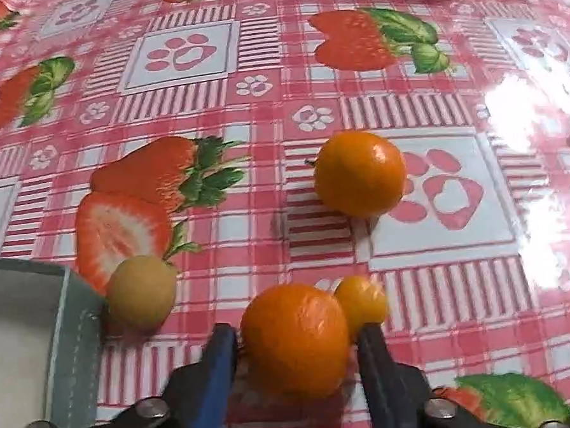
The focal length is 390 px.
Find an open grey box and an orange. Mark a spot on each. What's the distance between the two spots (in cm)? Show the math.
Open grey box: pixel (74, 351), depth ≈ 11.5 cm
Orange: pixel (294, 339), depth ≈ 9.8 cm
Offset in the image plane ≈ 7.7 cm
Depth offset = 11.5 - 9.8 = 1.7 cm
Distance = sqrt(offset in the image plane^2 + depth offset^2) = sqrt(7.7^2 + 1.7^2) = 7.9 cm
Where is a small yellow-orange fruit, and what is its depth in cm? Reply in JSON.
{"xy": [360, 299], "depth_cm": 12.5}
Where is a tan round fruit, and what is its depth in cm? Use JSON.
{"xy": [141, 290], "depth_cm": 12.9}
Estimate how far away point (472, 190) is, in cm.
16.4
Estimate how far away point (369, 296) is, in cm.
12.6
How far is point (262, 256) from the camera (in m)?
0.154
